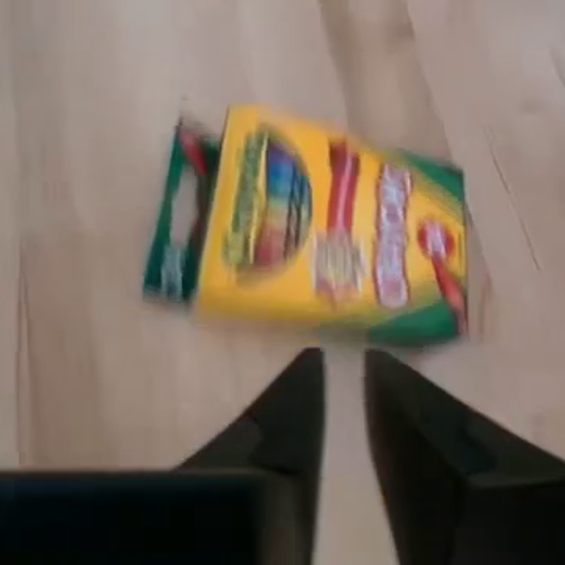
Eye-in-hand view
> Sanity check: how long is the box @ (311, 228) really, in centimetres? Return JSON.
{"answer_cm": 11.4}
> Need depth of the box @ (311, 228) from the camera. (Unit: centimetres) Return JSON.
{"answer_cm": 17.0}
